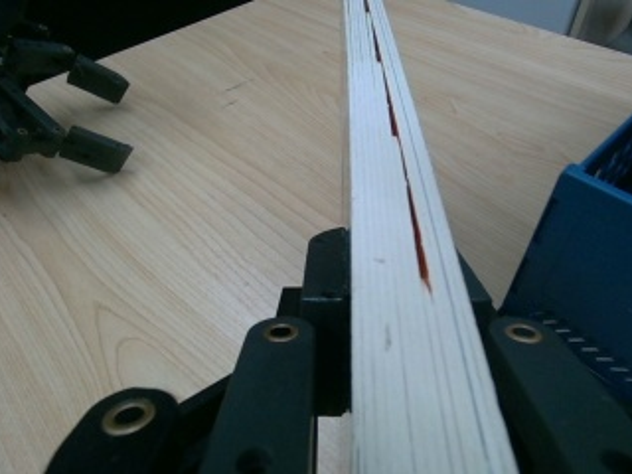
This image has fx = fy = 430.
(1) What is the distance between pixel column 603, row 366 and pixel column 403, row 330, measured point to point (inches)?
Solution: About 6 in apart.
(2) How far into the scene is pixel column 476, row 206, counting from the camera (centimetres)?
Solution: Pixel column 476, row 206 sits about 27 cm away.
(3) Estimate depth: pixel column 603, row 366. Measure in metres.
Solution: The depth is 0.18 m.
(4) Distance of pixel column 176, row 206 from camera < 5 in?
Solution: No.
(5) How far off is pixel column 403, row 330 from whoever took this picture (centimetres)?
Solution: 7 cm or so.
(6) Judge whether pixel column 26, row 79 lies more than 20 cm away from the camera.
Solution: Yes.
